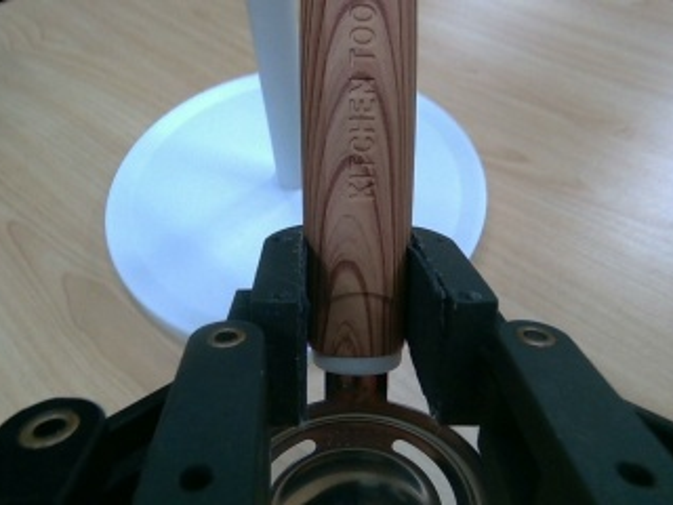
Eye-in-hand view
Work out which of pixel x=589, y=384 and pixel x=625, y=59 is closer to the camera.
Pixel x=589, y=384 sits closer.
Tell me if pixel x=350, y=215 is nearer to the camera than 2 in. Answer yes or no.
no
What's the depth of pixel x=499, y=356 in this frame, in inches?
About 2.8 in.
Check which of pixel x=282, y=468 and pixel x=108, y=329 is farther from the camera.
Probably pixel x=108, y=329.
